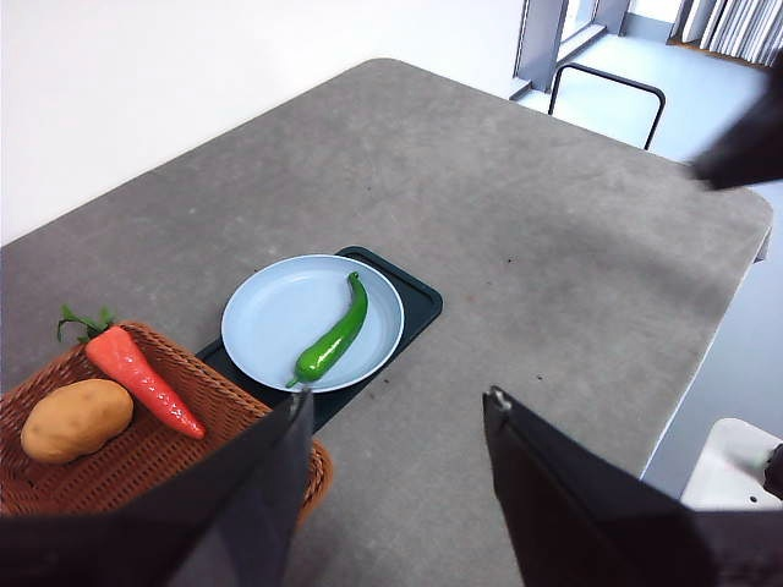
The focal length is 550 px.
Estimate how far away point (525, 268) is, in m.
0.73
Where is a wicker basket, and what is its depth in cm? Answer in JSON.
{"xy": [148, 453], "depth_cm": 51.9}
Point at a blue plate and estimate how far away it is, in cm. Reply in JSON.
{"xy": [289, 302], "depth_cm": 67.2}
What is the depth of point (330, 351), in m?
0.60
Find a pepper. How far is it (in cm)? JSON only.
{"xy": [330, 347], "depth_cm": 60.7}
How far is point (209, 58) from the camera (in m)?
0.85
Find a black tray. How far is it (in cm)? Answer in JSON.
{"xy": [422, 302], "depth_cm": 67.3}
